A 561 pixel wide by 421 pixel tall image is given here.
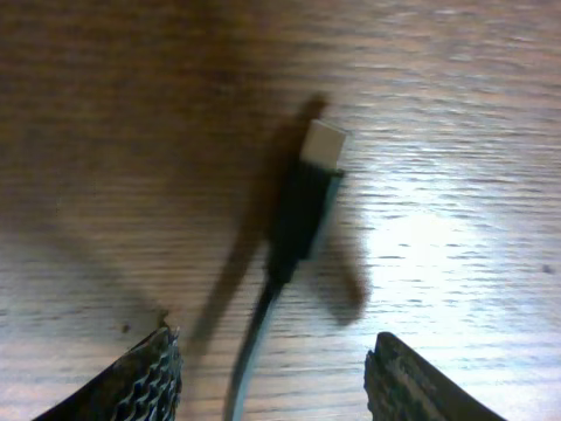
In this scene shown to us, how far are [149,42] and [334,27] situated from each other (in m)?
0.030

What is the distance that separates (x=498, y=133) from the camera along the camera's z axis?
0.253ft

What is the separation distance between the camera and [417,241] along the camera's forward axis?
0.294ft

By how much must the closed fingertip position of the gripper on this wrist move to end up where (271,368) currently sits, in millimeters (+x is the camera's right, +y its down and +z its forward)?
(-2, 11, 15)

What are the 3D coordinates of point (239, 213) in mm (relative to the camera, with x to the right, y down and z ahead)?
(-9, 1, 79)

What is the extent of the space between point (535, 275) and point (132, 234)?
0.104 m

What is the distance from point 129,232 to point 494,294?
96 mm

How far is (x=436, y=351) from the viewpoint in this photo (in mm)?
115

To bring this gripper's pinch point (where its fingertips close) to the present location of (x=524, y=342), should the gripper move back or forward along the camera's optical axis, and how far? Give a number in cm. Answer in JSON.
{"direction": "forward", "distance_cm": 2.4}

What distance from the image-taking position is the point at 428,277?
97 millimetres

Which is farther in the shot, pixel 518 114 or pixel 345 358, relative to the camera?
pixel 345 358

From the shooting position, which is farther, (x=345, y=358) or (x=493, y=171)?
(x=345, y=358)

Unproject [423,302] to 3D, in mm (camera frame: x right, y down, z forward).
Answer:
(38, 25, 102)

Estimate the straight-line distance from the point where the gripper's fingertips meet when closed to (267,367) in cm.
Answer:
1.8

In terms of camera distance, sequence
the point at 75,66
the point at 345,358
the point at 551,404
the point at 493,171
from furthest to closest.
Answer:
1. the point at 551,404
2. the point at 345,358
3. the point at 493,171
4. the point at 75,66

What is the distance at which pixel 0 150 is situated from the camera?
0.066m

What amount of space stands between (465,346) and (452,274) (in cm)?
3.4

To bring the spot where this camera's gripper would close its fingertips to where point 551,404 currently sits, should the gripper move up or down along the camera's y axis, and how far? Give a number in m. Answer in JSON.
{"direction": "down", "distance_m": 0.039}

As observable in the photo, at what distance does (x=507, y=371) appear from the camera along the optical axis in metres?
0.127

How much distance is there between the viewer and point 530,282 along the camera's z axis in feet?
0.341

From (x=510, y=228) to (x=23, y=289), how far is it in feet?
0.373

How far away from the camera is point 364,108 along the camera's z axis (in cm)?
7.1

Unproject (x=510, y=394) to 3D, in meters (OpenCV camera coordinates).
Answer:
(0.083, 0.066, 0.136)

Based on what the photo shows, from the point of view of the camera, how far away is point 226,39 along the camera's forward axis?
0.061 metres

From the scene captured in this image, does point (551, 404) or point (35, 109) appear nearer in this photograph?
point (35, 109)

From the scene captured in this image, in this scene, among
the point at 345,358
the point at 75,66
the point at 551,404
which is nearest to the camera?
the point at 75,66

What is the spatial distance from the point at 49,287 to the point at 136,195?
0.105 ft
